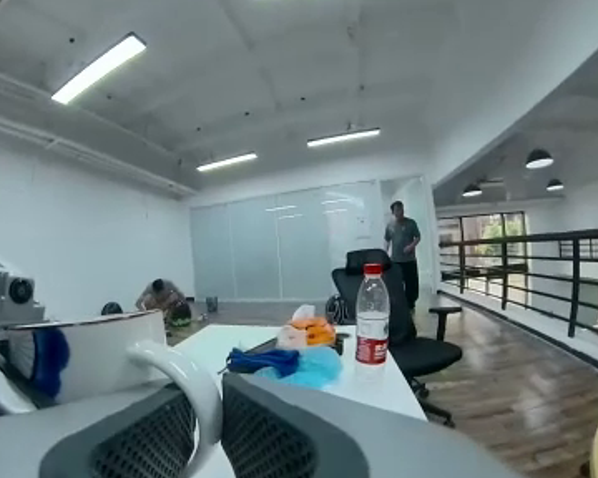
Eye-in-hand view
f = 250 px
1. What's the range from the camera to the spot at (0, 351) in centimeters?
6 centimeters
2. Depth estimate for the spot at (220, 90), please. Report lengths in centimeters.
363 centimeters
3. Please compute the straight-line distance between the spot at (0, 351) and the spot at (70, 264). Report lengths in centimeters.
419 centimeters
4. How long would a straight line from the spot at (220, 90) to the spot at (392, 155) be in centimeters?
362 centimeters
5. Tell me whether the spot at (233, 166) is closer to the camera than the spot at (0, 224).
no
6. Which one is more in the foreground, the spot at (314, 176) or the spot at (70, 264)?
the spot at (70, 264)
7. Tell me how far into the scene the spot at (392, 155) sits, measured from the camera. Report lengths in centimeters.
531 centimeters
